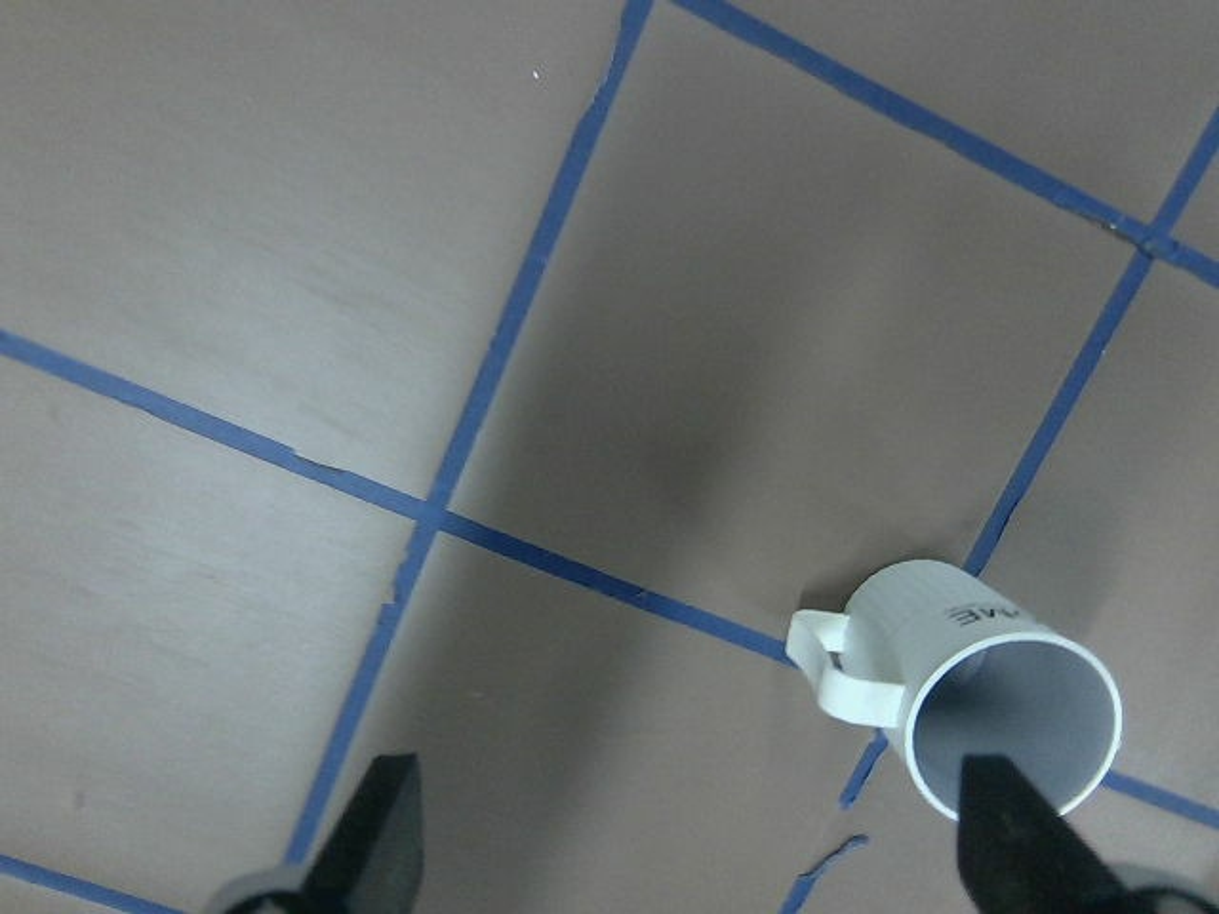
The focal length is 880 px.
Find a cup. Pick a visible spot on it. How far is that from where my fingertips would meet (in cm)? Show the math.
Where the fingertips would meet: at (682, 776), depth ≈ 16.0 cm
Cup: at (945, 667), depth ≈ 34.7 cm
Forward = object depth - fingertip depth = 34.7 - 16.0 = 18.7 cm
Right of the fingertips ≈ 11.7 cm
Down from the fingertips ≈ 2.5 cm
Straight-line distance = √(forward² + right² + down²) = √(18.7² + 11.7² + 2.5²) = 22.2 cm
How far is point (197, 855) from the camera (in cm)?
44.1
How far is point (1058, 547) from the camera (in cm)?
43.8
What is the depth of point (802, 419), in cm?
41.6
